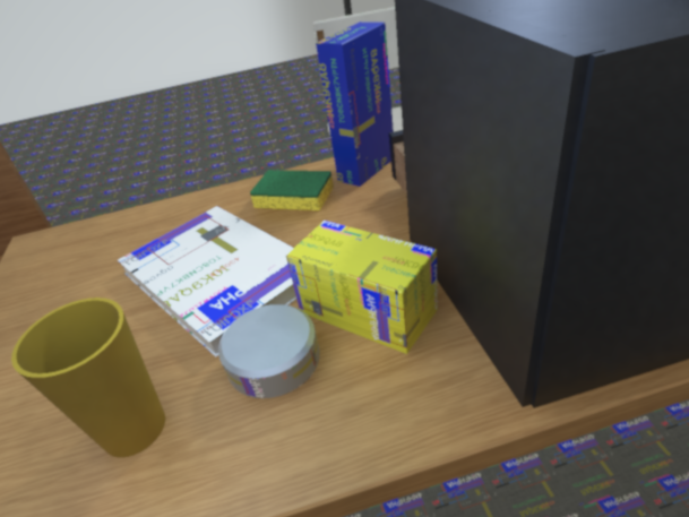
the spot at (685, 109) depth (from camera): 24 cm
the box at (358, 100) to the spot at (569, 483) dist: 111 cm
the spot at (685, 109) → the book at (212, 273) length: 43 cm
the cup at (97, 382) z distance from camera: 32 cm
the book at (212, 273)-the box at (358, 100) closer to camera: the book
